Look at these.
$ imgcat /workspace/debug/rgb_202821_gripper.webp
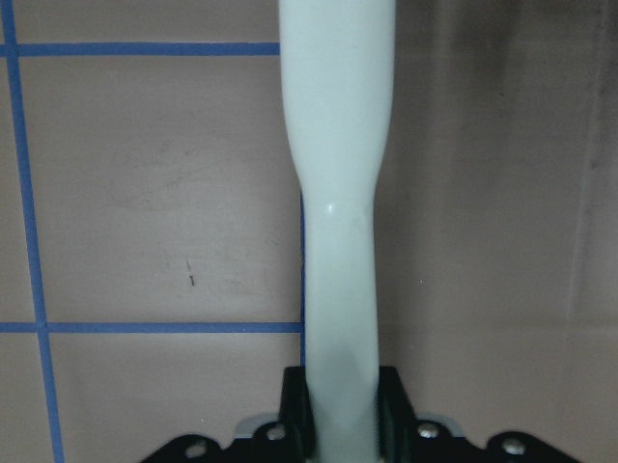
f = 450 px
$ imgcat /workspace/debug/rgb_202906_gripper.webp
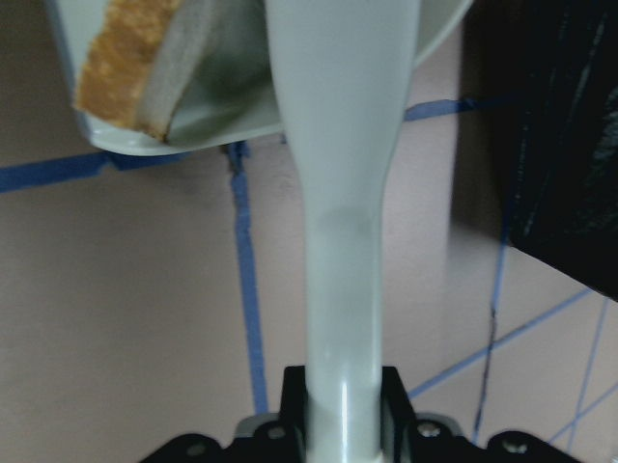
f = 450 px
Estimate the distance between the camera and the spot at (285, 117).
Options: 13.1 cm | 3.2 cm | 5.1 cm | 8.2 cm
13.1 cm
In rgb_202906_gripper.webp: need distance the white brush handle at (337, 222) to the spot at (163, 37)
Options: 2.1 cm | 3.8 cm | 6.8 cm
6.8 cm
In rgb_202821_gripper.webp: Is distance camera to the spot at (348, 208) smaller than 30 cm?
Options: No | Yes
Yes
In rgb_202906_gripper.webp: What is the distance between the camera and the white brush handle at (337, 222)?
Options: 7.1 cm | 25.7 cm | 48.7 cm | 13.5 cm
13.5 cm
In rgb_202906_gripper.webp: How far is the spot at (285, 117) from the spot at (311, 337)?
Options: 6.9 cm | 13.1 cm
6.9 cm
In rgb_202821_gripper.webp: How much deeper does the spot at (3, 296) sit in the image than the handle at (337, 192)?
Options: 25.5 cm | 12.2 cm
25.5 cm
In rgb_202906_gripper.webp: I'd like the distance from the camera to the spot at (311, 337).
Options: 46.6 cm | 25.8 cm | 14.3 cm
14.3 cm
